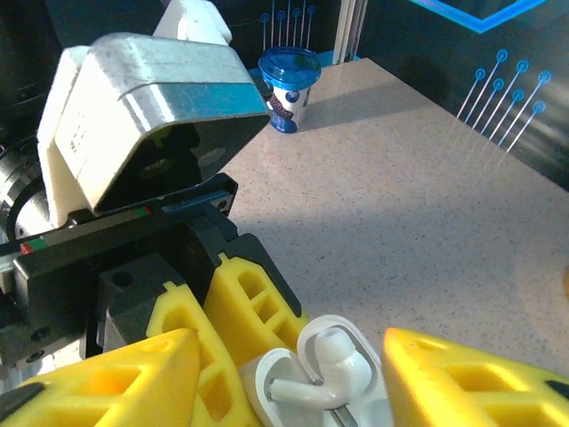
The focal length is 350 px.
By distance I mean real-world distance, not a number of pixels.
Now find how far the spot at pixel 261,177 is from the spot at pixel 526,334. Measured in 3D, the distance from the spot at pixel 526,334 to the spot at pixel 261,177 is 14.8 inches.
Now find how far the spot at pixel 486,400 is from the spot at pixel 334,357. Measured in 3D, the distance from the spot at pixel 334,357 to the spot at pixel 486,400 is 2.2 inches.
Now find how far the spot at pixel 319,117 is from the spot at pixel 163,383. Measured in 3D, the distance from the spot at pixel 163,383 to the spot at pixel 319,117 is 23.4 inches.
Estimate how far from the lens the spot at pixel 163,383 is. The spot at pixel 163,383 appears at a camera distance of 2.7 inches.
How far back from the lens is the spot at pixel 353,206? In camera coordinates, the spot at pixel 353,206 has a depth of 19.0 inches.
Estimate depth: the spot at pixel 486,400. Seen from the camera, the spot at pixel 486,400 lies at a depth of 2.3 inches.
